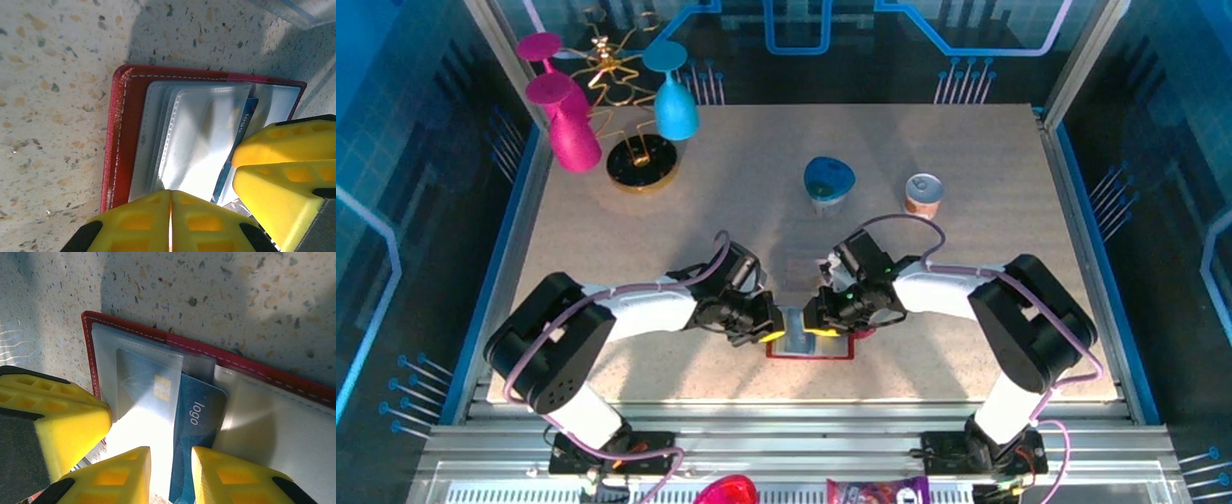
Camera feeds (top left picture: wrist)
the card holder at (128, 135) separation from fingertips: 1.6 inches
